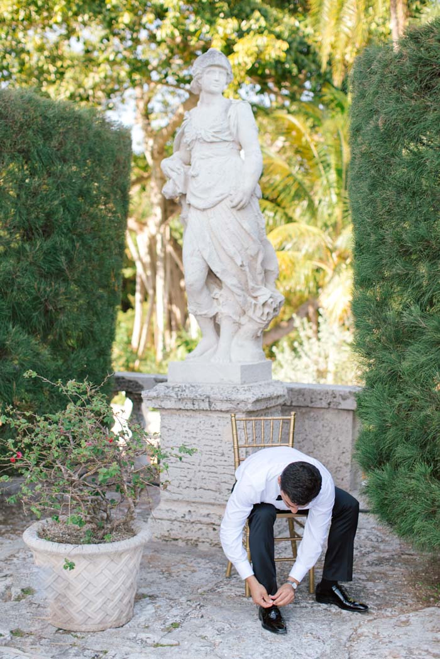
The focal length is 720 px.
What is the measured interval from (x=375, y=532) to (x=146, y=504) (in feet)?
5.71

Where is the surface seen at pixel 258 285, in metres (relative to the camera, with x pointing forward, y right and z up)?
(4.69, 0.25, 0.28)

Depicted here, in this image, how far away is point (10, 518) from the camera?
16.8ft

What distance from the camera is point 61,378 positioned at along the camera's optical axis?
205 inches

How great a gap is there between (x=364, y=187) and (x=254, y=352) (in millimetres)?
1384

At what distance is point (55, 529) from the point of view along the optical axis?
11.5 feet

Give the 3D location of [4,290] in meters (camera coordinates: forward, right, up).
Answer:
(4.82, -1.44, 0.26)

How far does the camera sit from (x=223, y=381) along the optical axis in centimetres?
455

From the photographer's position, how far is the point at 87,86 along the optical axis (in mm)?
11258

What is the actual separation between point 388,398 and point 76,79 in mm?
9515

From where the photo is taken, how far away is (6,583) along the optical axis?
3.85m

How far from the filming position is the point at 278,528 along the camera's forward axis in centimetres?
458

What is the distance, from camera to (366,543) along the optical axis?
4.60 meters

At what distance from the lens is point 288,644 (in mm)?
3197

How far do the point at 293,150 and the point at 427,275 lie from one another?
11.0 m

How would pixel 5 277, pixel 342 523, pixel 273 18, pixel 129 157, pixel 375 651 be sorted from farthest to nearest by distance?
pixel 273 18 → pixel 129 157 → pixel 5 277 → pixel 342 523 → pixel 375 651

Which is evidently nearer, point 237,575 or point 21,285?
point 237,575

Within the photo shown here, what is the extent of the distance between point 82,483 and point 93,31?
9.28 meters

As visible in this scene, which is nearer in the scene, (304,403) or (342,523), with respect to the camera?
(342,523)

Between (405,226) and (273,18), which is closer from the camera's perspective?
(405,226)

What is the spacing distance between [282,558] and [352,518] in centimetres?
47

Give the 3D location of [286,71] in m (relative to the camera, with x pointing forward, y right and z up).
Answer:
(11.75, 1.08, 4.20)

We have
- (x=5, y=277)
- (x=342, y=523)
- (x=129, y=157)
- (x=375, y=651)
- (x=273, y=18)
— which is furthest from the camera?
(x=273, y=18)
